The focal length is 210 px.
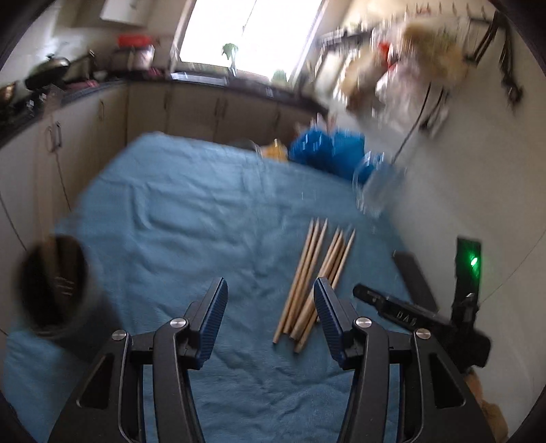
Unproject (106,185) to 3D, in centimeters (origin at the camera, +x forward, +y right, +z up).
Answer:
(27.8, -28.8, 7.5)

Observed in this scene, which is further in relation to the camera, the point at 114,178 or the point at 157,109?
the point at 157,109

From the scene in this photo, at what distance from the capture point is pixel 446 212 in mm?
440

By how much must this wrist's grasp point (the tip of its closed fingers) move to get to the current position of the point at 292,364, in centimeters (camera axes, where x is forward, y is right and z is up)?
(6.2, 2.3, -11.4)

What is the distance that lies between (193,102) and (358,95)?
102.9 centimetres

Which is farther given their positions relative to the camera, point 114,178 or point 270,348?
point 114,178

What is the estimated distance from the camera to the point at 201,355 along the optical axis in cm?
6.6

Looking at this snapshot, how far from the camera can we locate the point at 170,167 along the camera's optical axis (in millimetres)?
375

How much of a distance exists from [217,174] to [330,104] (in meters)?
1.26

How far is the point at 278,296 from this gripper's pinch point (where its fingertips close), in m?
0.13

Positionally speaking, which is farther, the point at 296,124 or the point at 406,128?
the point at 296,124

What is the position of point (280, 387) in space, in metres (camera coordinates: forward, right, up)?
(0.168, 0.009, -0.164)

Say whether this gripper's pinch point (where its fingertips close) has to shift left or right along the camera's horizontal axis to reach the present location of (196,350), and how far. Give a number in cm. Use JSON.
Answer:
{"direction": "left", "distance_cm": 2.8}

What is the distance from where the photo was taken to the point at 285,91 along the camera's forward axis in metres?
1.57

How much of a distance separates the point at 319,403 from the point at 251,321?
4.96 inches

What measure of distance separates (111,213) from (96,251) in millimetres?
72

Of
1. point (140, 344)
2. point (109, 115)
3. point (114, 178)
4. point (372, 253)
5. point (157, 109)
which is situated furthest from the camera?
point (157, 109)

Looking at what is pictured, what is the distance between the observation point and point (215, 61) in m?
1.42

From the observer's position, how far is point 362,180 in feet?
1.79

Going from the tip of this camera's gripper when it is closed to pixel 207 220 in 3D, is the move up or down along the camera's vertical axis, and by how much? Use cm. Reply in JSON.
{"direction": "up", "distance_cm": 4.5}

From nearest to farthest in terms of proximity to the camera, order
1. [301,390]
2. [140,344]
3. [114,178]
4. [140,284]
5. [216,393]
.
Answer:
1. [140,344]
2. [216,393]
3. [301,390]
4. [140,284]
5. [114,178]

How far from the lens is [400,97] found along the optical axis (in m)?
0.53

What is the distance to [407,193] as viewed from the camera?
1.951 ft

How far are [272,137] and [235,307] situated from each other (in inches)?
54.20

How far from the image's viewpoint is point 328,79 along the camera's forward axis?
1238 mm

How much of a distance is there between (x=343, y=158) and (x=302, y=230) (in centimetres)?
46.7

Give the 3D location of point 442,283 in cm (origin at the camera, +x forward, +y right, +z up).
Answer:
(41.6, 47.0, -15.4)
